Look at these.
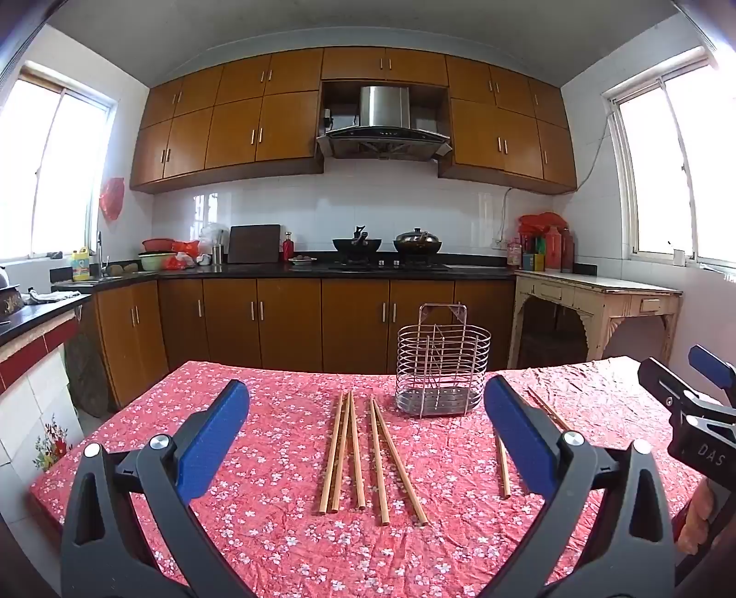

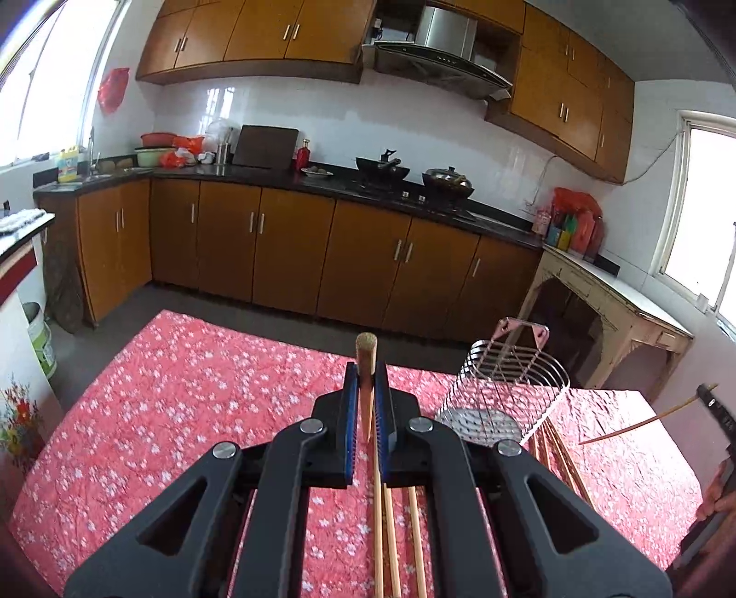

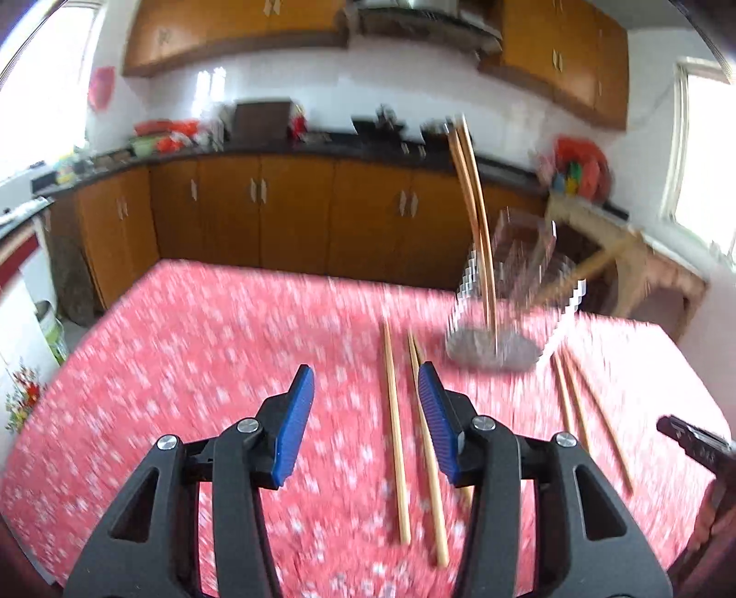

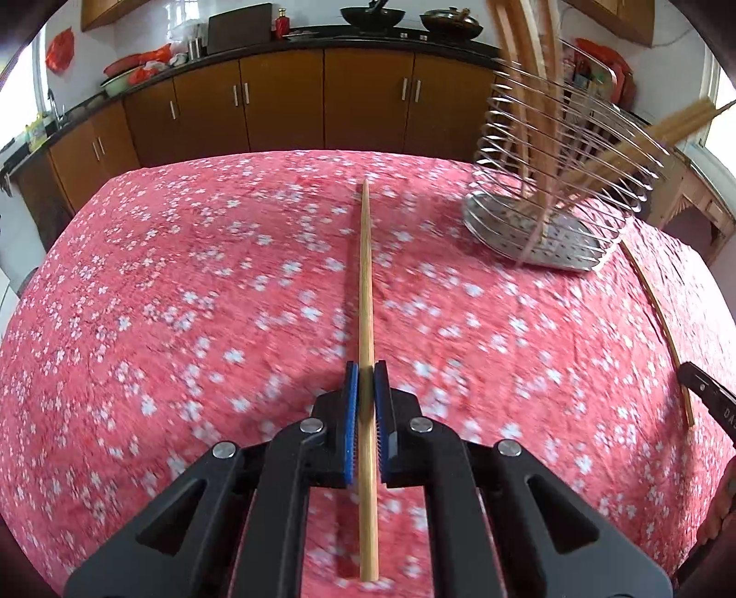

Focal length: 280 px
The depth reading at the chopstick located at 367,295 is 0.5 feet.
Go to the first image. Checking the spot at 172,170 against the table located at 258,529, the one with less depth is the table located at 258,529.
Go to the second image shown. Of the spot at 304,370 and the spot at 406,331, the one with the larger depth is the spot at 406,331.
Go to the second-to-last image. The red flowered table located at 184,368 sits 0.8 feet from the camera.
